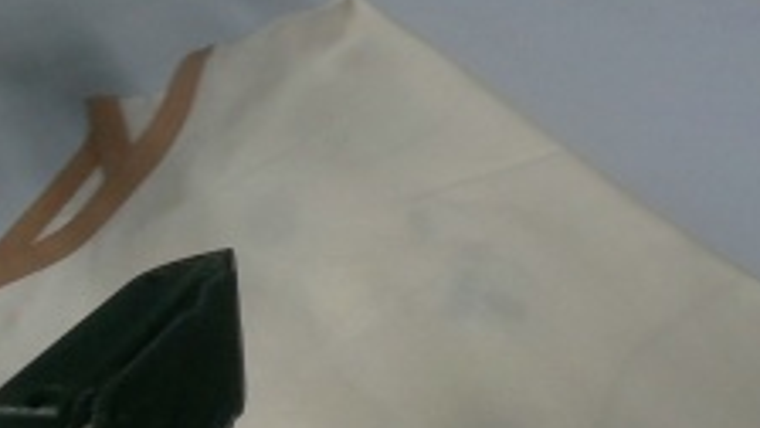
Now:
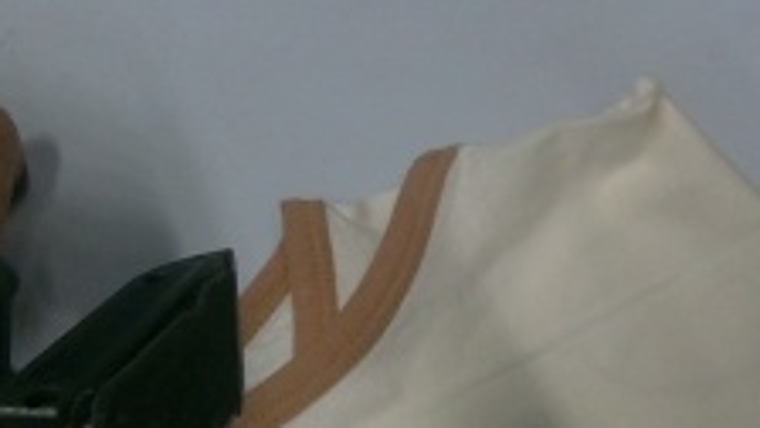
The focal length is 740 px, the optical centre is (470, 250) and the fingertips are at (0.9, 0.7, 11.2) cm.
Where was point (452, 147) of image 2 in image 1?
[207, 48]
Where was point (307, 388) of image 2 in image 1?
[86, 232]
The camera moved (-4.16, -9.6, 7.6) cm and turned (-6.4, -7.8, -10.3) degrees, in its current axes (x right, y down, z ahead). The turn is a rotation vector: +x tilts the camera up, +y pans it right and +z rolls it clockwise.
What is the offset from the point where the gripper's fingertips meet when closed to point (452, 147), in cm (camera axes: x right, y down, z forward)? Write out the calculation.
In image 1: (207, 48)
Lens distortion: small
Without the rotation = (207, 48) rotated by (6.4, 7.8, 10.3) degrees = (355, -71)
Shift in y = -71 - 147 = -218 px
Pixels from centre = -71 - 250 = -321 px
Depth = (focal length * move down - pixels from centre * move ahead) / shift = (740 * (-9.6) - (-321) * 7.6) / (-218) = (-7104 - (-2439.6)) / (-218) = -4664.4 / (-218) = 21.4 cm
Right of the camera = (x - centre x) * depth / focal length = (452 - 470) * 21.4 / 740 = -0.5 cm
Down from the camera = (y - centre y) * depth / focal length = (147 - 250) * 21.4 / 740 = -3.0 cm
Offset = (right, down, depth) - fingertips = (-0.5, -3.0, 21.4) - (0.9, 0.7, 11.2) = (-1.4, -3.7, 10.2) cm
Between the fingers? no
